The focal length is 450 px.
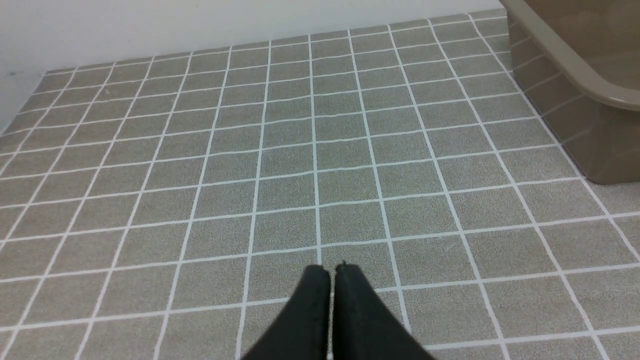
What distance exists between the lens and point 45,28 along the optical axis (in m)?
0.53

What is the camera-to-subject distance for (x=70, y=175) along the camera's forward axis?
1.289 ft

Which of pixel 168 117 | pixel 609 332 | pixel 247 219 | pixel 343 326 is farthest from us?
pixel 168 117

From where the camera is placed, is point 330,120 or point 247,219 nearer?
point 247,219

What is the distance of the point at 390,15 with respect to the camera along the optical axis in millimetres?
545

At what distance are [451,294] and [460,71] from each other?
26.7 centimetres

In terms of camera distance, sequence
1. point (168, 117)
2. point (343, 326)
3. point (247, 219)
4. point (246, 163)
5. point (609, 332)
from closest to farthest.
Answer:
1. point (343, 326)
2. point (609, 332)
3. point (247, 219)
4. point (246, 163)
5. point (168, 117)

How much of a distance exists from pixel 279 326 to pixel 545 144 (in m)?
0.34

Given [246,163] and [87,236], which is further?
[246,163]

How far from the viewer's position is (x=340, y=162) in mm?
370

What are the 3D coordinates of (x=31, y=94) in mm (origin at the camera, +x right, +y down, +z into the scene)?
(-327, -102, 510)

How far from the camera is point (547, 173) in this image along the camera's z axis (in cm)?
33.7

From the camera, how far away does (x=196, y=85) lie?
1.607ft

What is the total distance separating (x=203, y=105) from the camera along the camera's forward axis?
17.99 inches

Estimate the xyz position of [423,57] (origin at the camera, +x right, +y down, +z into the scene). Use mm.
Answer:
(108, -138, 485)

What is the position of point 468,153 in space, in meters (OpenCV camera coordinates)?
(0.118, -0.026, 0.363)

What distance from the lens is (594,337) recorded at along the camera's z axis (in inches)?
9.55

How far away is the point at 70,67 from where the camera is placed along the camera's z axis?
0.56 meters

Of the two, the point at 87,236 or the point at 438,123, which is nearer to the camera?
the point at 87,236

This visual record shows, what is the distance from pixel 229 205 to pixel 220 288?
75mm

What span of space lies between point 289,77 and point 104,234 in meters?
0.25

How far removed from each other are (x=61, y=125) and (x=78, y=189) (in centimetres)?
11.7

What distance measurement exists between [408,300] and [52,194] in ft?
0.98
